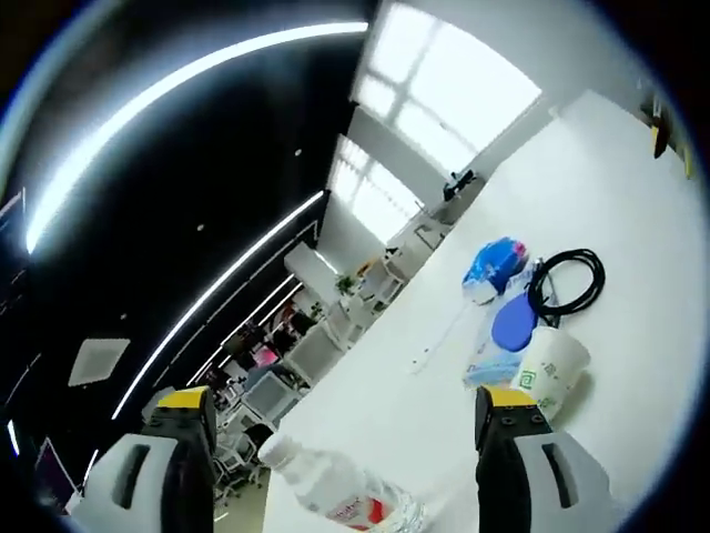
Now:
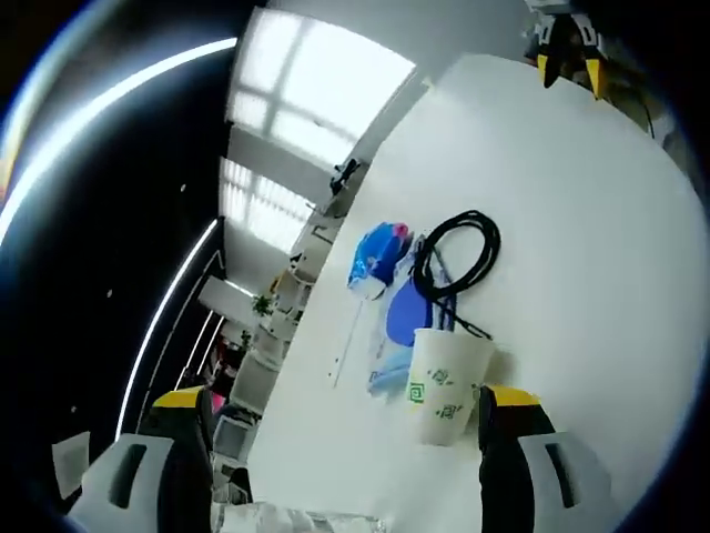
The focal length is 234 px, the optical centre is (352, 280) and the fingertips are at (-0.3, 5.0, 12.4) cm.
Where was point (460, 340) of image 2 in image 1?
[572, 344]
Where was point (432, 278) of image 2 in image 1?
[542, 297]
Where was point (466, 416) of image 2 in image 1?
[554, 411]
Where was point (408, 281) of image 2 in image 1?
[522, 294]
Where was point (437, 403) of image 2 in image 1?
[542, 393]
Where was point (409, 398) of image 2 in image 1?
[519, 384]
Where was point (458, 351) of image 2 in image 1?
[568, 352]
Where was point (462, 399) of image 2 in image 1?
[558, 394]
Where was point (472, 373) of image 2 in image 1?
[570, 376]
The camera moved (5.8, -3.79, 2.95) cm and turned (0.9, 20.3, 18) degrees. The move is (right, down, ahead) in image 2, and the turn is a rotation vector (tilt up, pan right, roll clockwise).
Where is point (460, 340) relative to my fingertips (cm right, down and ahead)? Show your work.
In image 1: (572, 344)
Lens distortion: too large to triangulate
Depth by eye ≈ 14.5 cm
Right of the camera ≈ 7.4 cm
Down from the camera ≈ 4.1 cm
Offset = (right, down, depth) - fingertips = (7.4, 4.1, 14.5) - (-0.3, 5.0, 12.4) = (7.7, -0.9, 2.1) cm
Would the fingertips close on that exact spot? no
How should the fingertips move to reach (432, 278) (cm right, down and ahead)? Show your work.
In image 1: (542, 297)
Lens distortion: too large to triangulate
Depth by eye ≈ 30.1 cm
Right of the camera ≈ 10.7 cm
Down from the camera ≈ -0.3 cm
Offset = (right, down, depth) - fingertips = (10.7, -0.3, 30.1) - (-0.3, 5.0, 12.4) = (11.0, -5.3, 17.7) cm
Would the fingertips close on that exact spot? no
